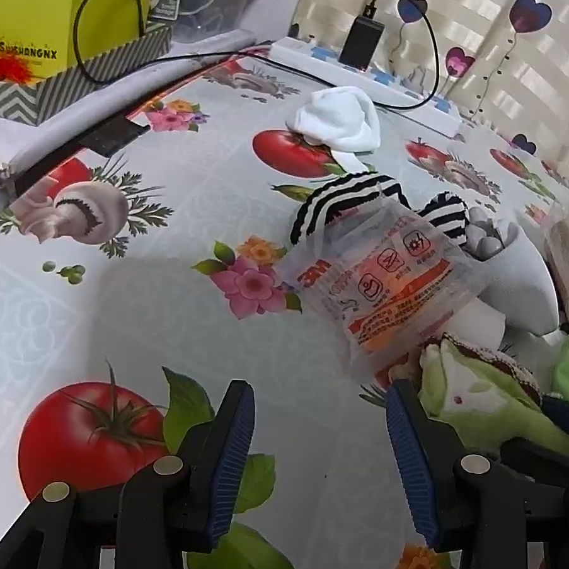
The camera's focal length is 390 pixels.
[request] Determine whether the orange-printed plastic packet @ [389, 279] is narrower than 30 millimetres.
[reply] No
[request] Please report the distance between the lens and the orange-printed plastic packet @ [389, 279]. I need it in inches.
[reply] Its depth is about 7.1 inches.
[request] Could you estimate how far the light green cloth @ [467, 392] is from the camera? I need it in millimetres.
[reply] Its depth is about 151 millimetres.
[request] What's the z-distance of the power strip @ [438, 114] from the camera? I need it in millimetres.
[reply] Approximately 426 millimetres.
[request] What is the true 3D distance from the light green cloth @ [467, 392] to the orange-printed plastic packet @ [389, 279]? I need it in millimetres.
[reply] ~63 millimetres
